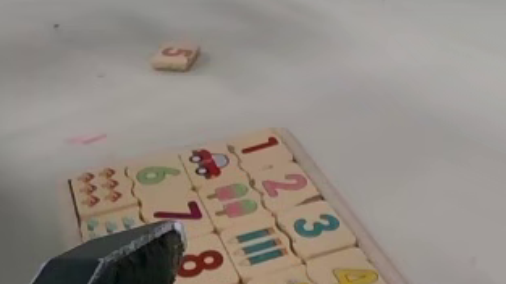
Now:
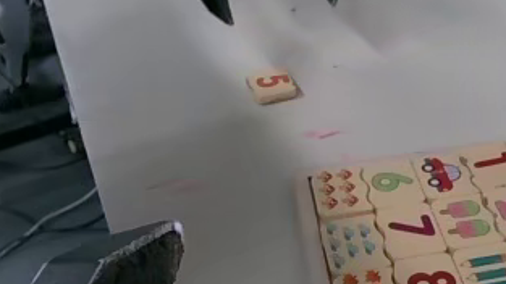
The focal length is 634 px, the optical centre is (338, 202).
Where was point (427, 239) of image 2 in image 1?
[194, 223]
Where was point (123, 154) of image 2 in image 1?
out of view
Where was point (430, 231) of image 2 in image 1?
[197, 215]
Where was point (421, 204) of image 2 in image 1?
[188, 192]
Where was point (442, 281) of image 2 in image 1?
[208, 259]
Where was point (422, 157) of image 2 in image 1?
[190, 149]
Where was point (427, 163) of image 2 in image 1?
[195, 155]
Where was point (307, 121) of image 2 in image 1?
[71, 128]
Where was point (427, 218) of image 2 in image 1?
[194, 204]
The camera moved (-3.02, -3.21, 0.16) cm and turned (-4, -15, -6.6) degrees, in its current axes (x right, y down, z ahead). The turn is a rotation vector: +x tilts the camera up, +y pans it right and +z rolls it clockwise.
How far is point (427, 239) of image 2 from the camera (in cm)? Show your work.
Match in image 1: (194, 223)
Lens distortion: small
With the camera's turn undone = (194, 223) rotated by (4, 15, 6.6) degrees = (363, 172)
Parallax in y = 172 − 239 = -67 px
Pixels from centre = 172 − 202 = -30 px
Depth = (focal length × move down − pixels from centre × move ahead) / parallax = (634 × (-3.21) − (-30) × 0.16) / (-67) = (-2035.14 − (-4.8)) / (-67) = -2030.34 / (-67) = 30.3 cm
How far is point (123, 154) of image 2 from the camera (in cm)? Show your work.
Match in image 1: out of view, so can't triangulate
Estimated depth ≈ 37.5 cm
